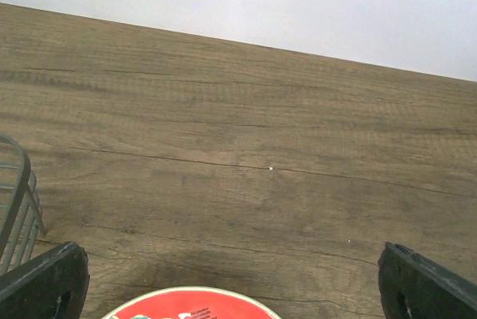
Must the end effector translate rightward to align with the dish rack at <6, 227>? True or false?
false
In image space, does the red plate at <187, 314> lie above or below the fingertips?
below
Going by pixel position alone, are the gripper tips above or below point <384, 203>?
below
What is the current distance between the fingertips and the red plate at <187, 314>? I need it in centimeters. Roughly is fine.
17
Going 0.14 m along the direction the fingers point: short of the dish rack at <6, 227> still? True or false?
false
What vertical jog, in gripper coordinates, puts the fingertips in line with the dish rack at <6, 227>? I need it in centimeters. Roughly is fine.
4 down
